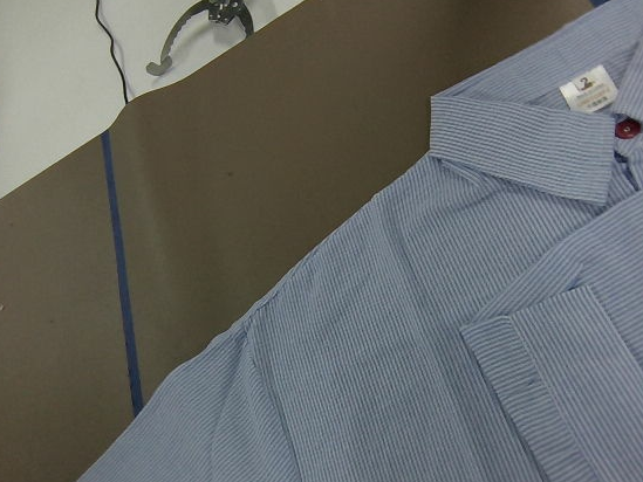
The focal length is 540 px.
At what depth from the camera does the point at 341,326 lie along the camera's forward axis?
34.3cm

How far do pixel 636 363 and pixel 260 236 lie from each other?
0.807ft

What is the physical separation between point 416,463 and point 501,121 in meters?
0.21

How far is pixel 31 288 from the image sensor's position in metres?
0.49

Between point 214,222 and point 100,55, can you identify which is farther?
point 100,55

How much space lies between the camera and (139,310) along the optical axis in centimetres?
42.7

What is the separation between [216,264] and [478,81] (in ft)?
0.73

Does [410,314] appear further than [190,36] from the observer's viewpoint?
No

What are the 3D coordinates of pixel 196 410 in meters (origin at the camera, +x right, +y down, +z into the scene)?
(-0.088, 0.119, 0.377)

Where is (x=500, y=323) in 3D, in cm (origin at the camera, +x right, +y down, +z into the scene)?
(9.8, 4.5, 29.6)

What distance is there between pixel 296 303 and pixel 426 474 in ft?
0.44

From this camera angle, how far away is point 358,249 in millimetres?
353

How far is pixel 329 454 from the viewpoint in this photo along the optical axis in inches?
12.75

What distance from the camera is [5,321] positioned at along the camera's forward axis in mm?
499

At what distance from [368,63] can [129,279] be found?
0.25 metres

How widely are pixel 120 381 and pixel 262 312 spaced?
137 mm

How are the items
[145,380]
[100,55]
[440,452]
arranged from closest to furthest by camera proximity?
[440,452] < [145,380] < [100,55]

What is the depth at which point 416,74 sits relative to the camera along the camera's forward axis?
0.37 metres

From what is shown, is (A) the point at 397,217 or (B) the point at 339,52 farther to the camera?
(B) the point at 339,52

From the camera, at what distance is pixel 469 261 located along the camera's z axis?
31.7 cm

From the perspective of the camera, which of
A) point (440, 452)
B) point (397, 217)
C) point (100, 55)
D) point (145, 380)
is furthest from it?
point (100, 55)

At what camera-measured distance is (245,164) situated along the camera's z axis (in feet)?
1.38

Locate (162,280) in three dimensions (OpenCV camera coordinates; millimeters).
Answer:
(-125, 31, 425)
